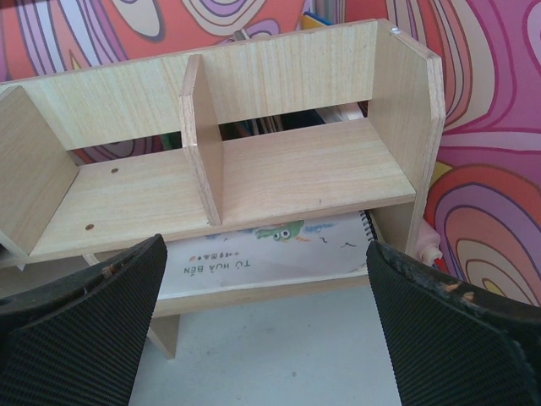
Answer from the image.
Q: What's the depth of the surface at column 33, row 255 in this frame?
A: 31.3 centimetres
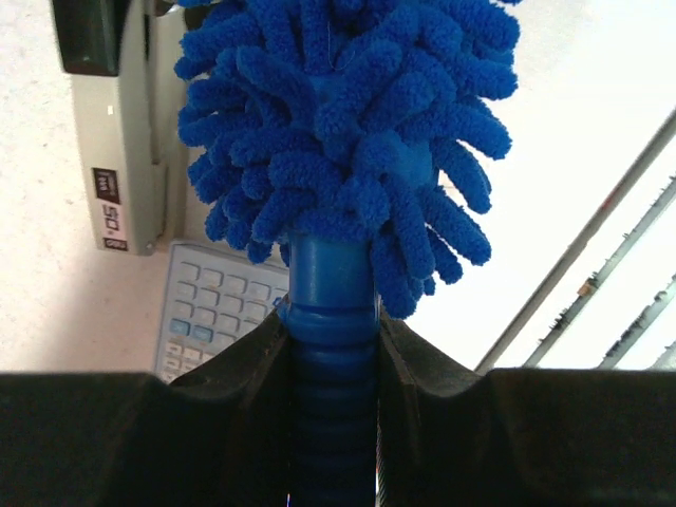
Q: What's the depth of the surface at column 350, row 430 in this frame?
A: 10.8 centimetres
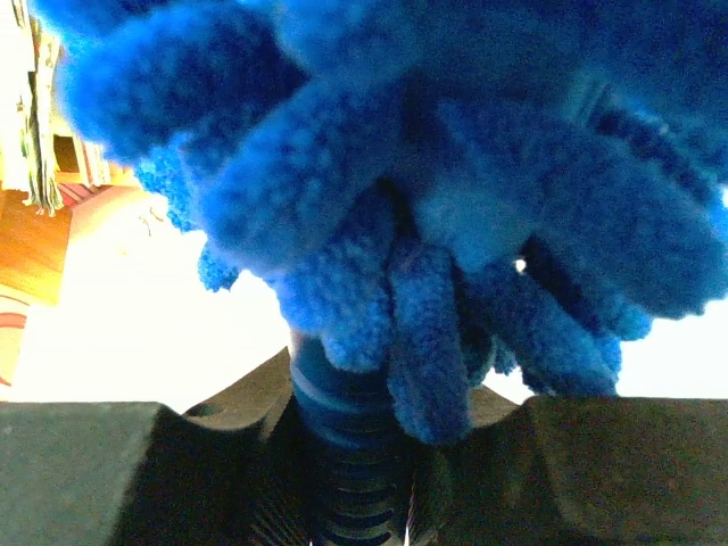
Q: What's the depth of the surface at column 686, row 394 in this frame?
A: 23.8 centimetres
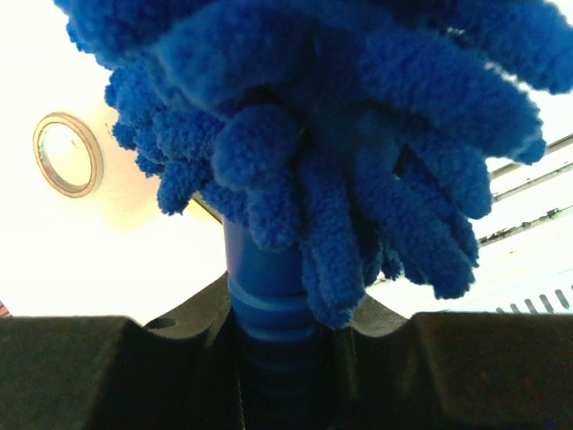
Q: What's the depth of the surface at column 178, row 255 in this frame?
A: 39.1 centimetres
